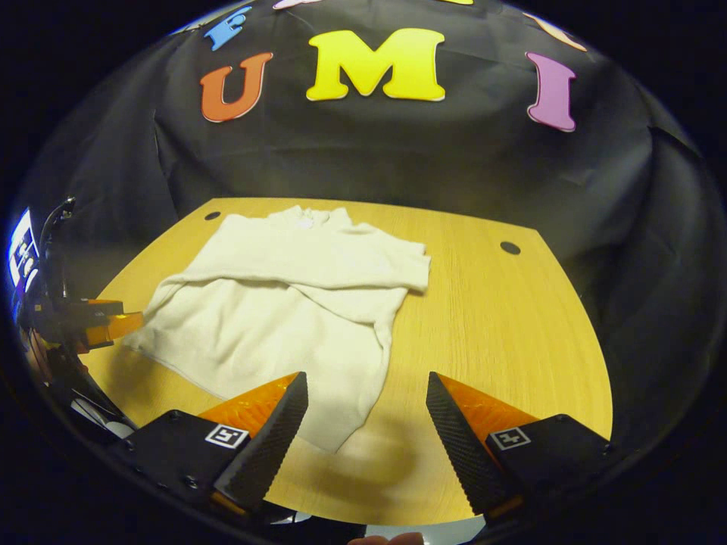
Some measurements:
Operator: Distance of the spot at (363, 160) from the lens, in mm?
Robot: 610 mm.
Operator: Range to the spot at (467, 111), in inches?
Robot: 17.2 in.
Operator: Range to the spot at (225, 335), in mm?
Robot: 284 mm.
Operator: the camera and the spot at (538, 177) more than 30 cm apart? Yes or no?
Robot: Yes.
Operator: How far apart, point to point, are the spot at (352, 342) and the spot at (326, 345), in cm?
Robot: 3.4 cm.
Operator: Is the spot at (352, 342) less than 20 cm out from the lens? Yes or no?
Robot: No.
